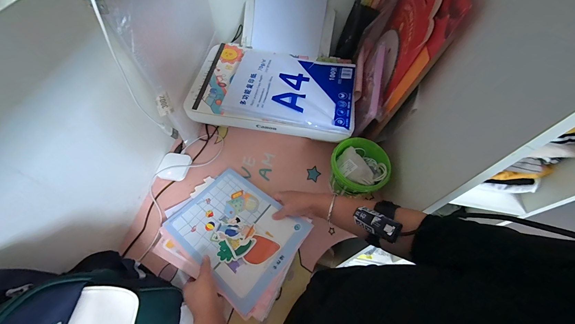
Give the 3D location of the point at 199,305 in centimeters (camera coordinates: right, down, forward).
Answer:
(-14.2, 23.1, 38.8)

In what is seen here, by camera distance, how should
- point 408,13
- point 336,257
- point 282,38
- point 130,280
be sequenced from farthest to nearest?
point 336,257 → point 282,38 → point 408,13 → point 130,280

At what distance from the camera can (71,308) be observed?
30.2 cm

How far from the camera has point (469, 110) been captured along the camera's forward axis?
0.51m

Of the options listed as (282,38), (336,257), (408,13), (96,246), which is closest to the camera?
(96,246)

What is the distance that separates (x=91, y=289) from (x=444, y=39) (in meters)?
0.63

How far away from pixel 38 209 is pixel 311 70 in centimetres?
60.3

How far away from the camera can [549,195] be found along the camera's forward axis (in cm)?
53.4

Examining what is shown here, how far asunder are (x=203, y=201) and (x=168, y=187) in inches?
4.27

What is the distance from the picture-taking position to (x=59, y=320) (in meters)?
0.29

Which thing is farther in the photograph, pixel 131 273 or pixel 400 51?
pixel 400 51

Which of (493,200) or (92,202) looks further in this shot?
(493,200)

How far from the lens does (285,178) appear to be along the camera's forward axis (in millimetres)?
666

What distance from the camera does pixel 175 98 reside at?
581mm

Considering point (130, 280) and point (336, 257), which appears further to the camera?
point (336, 257)

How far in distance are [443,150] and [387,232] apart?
0.34m

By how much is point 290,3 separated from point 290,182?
54.3cm

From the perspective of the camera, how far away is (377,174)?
578 mm

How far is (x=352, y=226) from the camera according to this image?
1.445 ft

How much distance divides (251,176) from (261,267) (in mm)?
250

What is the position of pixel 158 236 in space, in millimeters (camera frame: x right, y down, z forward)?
(-299, 172, 560)

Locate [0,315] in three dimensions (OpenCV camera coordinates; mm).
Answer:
(-273, 147, 230)

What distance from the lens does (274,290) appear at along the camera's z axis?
46.4cm
